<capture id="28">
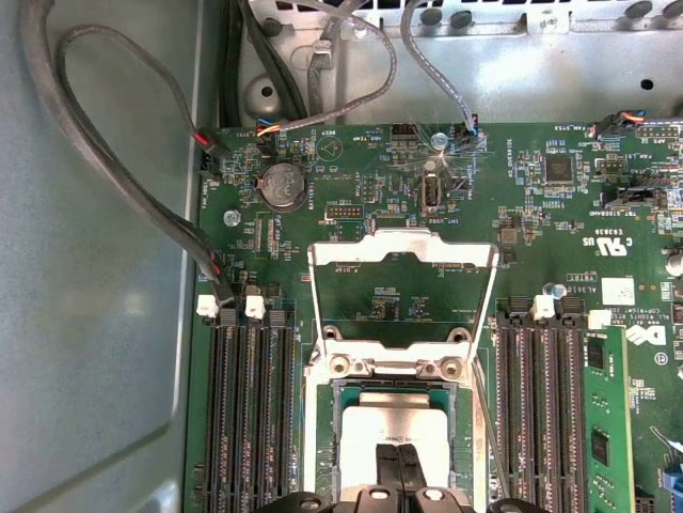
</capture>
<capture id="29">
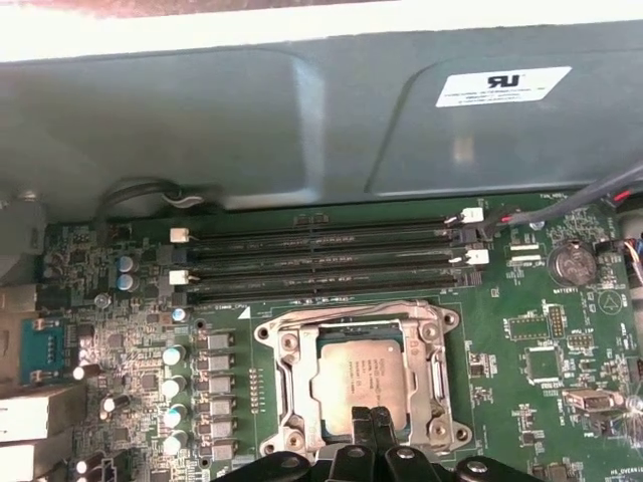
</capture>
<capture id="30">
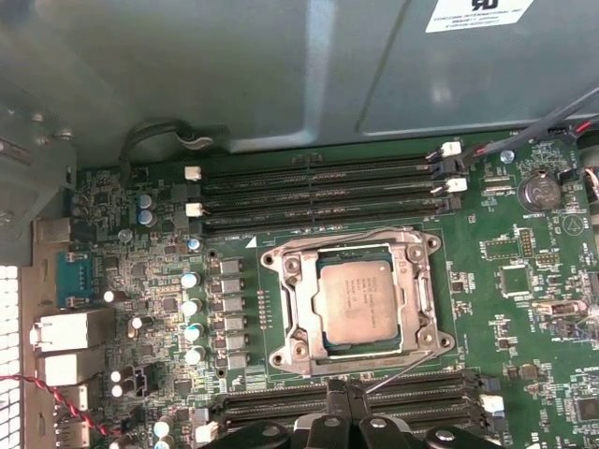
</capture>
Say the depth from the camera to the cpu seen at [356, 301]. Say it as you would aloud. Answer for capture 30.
Twenty centimetres.

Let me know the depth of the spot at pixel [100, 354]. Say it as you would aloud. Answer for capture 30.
Twenty centimetres.

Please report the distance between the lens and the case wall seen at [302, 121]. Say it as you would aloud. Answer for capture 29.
Twelve centimetres.

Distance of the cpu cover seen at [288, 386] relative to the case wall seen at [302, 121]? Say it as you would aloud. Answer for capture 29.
Thirteen centimetres.

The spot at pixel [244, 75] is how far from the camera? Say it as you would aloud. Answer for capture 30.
Fifteen centimetres.

